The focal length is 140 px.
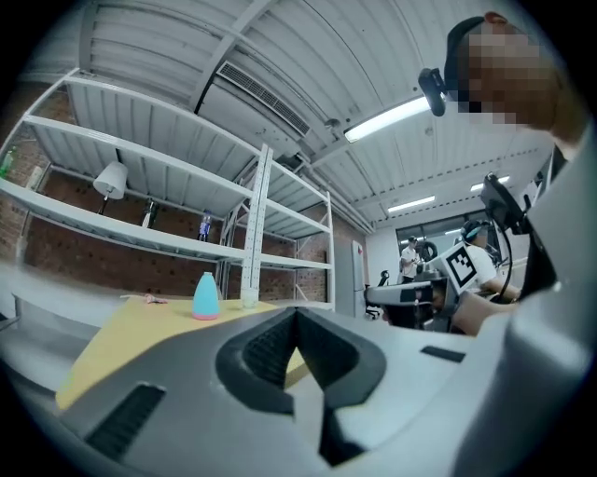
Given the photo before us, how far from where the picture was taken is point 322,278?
2.461 m

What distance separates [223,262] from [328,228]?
1166 millimetres

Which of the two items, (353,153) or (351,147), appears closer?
(351,147)

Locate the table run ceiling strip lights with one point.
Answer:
(391, 117)

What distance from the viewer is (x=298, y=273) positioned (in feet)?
6.705

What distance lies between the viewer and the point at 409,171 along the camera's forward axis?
2.284 metres

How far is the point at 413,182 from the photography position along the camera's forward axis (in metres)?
2.543

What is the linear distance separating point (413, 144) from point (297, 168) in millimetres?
2031

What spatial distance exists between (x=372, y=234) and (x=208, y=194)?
5.269 m

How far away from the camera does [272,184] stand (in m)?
1.450

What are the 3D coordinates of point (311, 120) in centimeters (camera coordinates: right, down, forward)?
(18.6, -162.8, 159.7)

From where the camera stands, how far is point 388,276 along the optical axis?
2653 millimetres

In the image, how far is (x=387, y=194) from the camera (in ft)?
9.898

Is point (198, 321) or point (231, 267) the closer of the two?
point (198, 321)

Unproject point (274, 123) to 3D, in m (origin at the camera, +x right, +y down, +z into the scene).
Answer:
(-0.274, -1.389, 1.403)

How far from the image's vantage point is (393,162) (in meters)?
2.138

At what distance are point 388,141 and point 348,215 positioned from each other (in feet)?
7.075

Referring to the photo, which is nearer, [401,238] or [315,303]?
[315,303]
